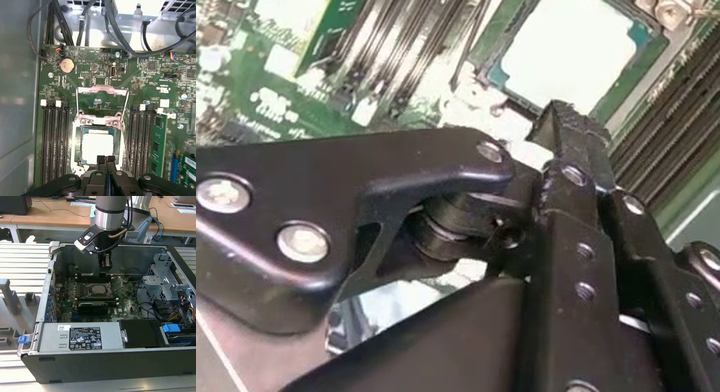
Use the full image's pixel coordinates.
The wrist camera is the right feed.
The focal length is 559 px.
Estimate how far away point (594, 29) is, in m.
0.216
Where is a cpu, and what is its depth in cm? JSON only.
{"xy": [569, 48], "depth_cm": 21.9}
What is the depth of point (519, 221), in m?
0.113
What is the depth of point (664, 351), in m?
0.086
